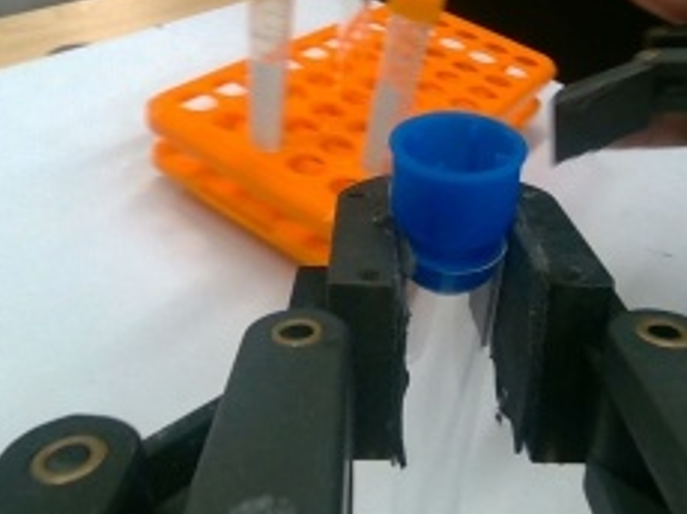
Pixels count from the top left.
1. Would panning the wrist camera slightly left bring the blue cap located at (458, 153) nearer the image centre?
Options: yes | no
no
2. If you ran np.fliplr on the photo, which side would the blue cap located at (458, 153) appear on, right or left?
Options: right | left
left
